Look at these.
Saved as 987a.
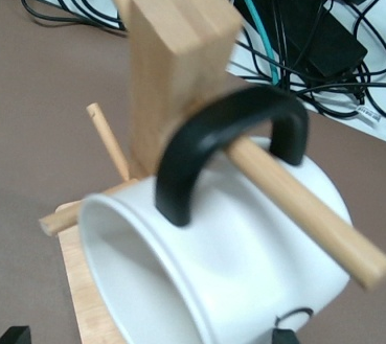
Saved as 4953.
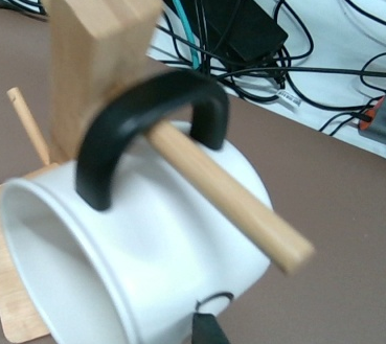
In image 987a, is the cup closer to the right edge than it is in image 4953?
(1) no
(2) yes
(2) yes
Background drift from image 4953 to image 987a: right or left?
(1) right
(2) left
(1) right
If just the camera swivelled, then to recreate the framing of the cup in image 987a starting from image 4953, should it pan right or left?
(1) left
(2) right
(1) left
